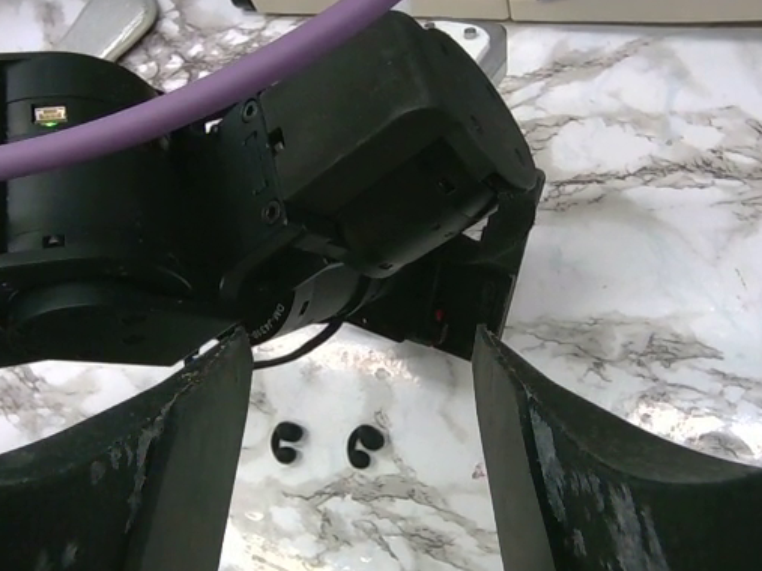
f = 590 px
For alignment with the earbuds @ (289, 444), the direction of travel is left.
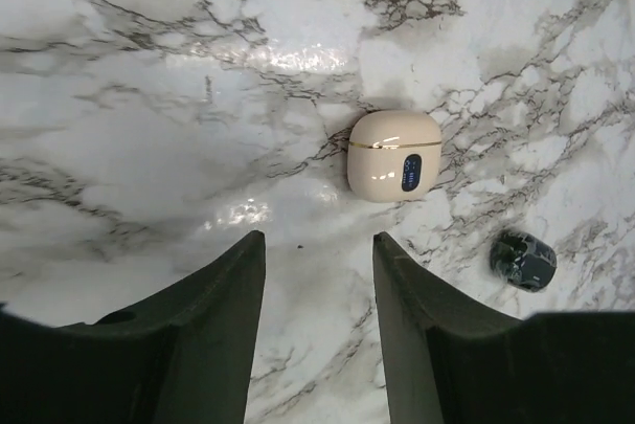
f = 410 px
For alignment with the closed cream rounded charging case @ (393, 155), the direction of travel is right.
